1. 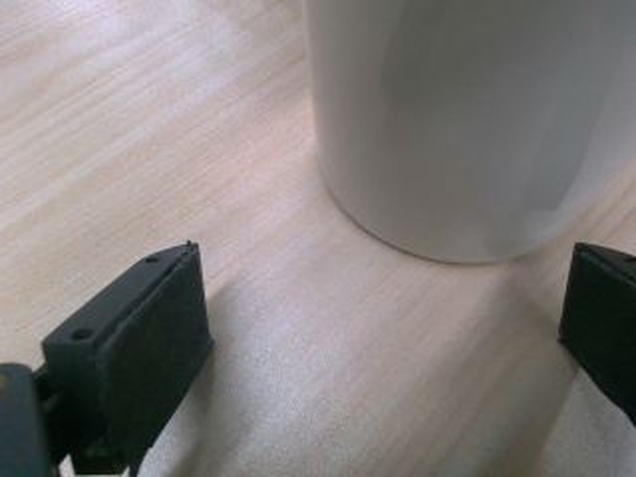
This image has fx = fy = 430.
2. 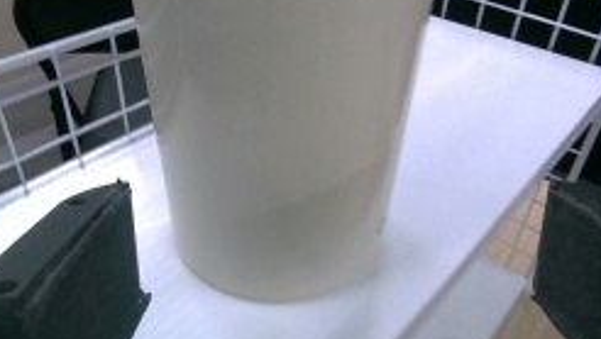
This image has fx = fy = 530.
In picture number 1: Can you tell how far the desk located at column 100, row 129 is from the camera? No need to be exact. It's 136 millimeters away.
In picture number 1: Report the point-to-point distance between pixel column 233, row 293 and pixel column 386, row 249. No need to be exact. Just about 41 millimeters.
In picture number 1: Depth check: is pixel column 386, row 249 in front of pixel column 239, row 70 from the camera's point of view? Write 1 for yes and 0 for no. 1
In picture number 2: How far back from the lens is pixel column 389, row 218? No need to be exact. Somewhere near 205 millimeters.
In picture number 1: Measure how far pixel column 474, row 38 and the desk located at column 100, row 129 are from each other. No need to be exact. ~119 millimeters
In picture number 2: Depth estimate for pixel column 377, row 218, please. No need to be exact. The depth is 169 millimeters.
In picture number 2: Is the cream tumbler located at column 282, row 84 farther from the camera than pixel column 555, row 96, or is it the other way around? I think pixel column 555, row 96.
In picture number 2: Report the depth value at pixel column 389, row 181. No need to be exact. About 166 millimeters from the camera.
